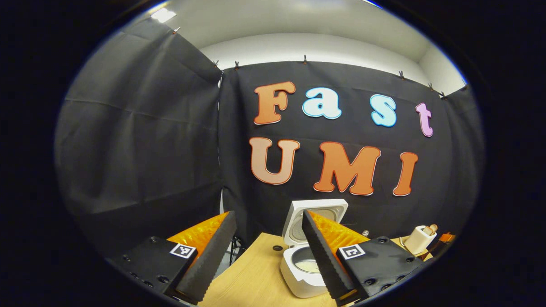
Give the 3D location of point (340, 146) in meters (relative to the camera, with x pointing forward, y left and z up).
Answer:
(0.705, -0.359, 0.044)

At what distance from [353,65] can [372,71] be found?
145 millimetres

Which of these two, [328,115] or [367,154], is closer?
[367,154]

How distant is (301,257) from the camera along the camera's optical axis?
0.418m

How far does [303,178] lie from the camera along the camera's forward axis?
776 mm

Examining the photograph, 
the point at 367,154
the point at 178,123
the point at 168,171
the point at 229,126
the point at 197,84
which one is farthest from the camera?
the point at 229,126

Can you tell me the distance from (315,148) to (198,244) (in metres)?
0.743

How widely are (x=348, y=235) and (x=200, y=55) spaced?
44.98 inches

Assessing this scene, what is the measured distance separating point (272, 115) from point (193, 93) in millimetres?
517

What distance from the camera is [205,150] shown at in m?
0.815

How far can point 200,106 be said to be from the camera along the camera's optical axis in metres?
0.769

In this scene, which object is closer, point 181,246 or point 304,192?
point 181,246

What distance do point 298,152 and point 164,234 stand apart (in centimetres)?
86.4

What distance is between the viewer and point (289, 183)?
0.812 metres

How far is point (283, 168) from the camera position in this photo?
82.3cm

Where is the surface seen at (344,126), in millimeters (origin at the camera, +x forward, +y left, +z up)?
(710, -394, 172)

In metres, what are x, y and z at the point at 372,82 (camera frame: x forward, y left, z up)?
(0.653, -0.651, 0.522)

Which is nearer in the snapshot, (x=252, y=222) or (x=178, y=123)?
(x=178, y=123)

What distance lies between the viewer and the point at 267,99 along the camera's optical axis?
0.865 m

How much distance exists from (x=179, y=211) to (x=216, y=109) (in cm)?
79.6

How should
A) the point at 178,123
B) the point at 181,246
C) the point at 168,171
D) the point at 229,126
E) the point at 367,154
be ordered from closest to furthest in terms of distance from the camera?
the point at 181,246 → the point at 168,171 → the point at 178,123 → the point at 367,154 → the point at 229,126

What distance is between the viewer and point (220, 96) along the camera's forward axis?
3.184 feet

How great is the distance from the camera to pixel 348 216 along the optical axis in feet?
2.212
